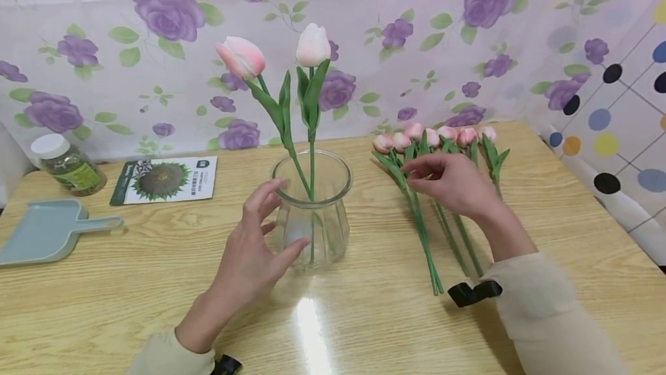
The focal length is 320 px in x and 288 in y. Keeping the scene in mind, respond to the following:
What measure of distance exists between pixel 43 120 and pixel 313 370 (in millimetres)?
585

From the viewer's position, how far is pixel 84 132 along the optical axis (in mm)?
518

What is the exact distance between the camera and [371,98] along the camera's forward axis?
23.78 inches

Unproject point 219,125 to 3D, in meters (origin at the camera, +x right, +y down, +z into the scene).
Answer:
(-0.209, -0.127, 0.577)

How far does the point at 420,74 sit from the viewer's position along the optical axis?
583 millimetres

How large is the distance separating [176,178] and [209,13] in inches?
11.61

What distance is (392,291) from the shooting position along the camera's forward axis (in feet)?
1.508

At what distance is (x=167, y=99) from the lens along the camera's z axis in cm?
50.7

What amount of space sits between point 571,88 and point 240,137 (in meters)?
0.617

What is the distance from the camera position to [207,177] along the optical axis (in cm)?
56.3

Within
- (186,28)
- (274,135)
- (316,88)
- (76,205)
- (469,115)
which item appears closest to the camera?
(316,88)

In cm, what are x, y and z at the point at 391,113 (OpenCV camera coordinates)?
(11.2, -15.9, 64.0)

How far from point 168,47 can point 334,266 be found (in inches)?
16.77

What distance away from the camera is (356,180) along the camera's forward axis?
0.588 metres

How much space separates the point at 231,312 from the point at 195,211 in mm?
254

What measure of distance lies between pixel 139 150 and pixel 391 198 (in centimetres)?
47.2

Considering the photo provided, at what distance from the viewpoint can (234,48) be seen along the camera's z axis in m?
0.289

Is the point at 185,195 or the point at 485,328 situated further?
the point at 185,195

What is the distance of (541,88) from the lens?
66.5 centimetres

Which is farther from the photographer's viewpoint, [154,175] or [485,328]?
[154,175]

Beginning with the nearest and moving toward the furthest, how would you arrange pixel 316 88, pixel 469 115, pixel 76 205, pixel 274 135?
pixel 316 88
pixel 76 205
pixel 274 135
pixel 469 115

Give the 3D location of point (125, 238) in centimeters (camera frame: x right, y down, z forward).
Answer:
(-32.9, 9.0, 48.2)

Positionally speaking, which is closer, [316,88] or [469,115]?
[316,88]
